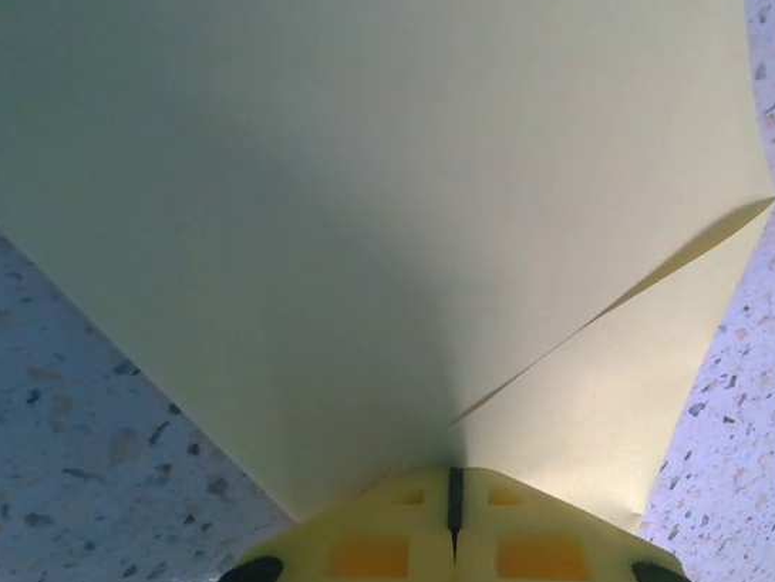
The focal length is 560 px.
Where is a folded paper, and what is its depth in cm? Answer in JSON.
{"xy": [393, 168], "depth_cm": 7.0}
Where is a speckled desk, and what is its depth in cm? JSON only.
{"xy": [78, 440], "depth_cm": 6.6}
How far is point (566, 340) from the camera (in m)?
0.092
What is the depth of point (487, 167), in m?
0.075
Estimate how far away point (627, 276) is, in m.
0.092
